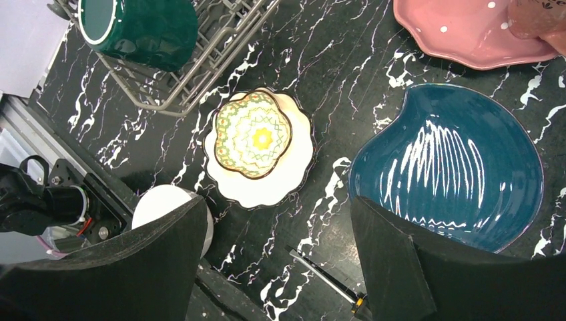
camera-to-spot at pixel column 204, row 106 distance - 16 inches.
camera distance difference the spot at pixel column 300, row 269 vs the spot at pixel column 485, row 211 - 3 inches.
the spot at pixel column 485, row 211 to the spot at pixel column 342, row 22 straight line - 10 inches.
